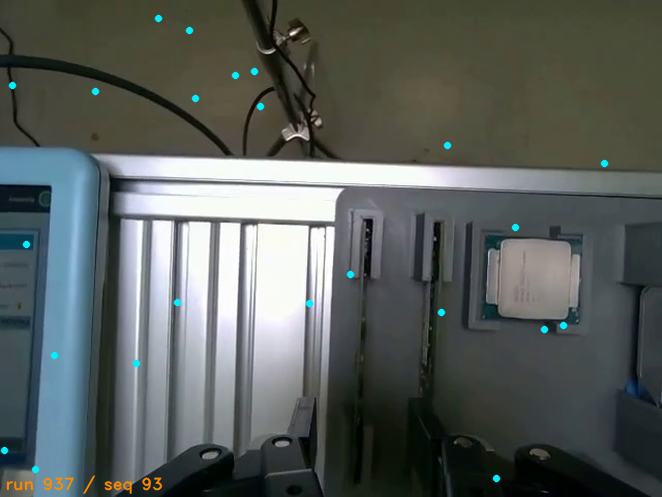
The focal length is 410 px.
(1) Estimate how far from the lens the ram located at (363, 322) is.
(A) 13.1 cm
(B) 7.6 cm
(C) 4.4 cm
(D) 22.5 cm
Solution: D
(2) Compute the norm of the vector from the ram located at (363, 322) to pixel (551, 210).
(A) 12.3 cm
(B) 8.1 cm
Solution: A
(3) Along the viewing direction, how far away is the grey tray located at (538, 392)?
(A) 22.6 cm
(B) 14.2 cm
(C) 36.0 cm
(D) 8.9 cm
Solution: A
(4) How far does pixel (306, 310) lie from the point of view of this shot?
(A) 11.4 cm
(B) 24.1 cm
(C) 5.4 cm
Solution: B
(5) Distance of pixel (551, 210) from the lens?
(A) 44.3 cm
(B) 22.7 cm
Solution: B
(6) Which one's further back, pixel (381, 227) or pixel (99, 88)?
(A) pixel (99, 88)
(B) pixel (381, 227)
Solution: A
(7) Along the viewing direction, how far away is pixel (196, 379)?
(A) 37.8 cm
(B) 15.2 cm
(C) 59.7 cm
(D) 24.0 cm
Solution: D
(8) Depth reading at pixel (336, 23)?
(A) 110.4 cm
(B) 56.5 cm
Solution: A
